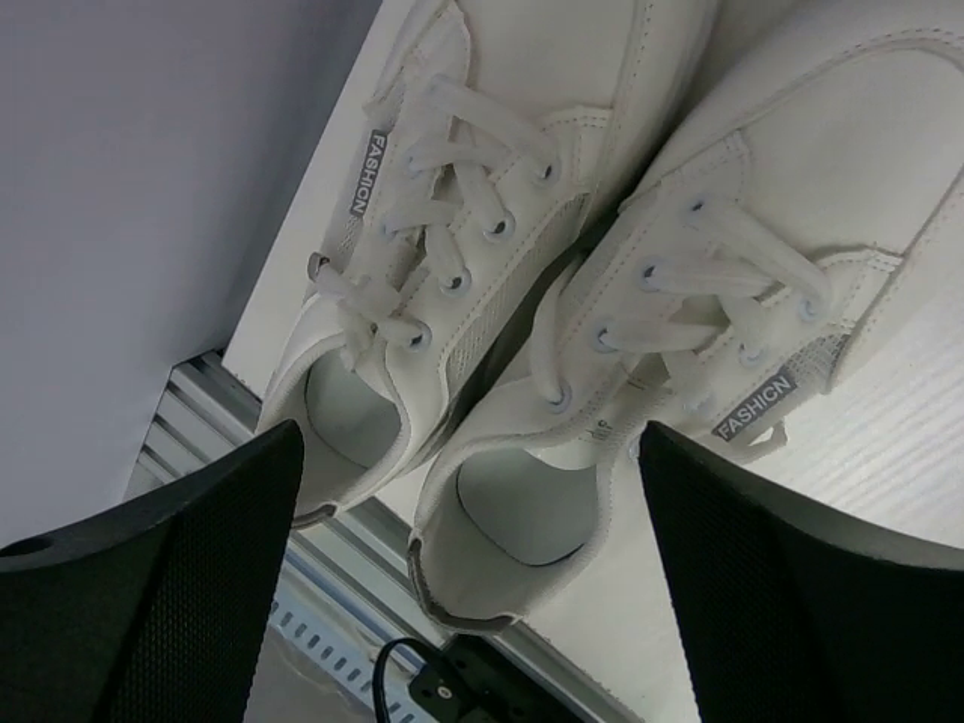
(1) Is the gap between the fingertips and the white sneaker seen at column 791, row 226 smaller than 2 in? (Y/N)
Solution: N
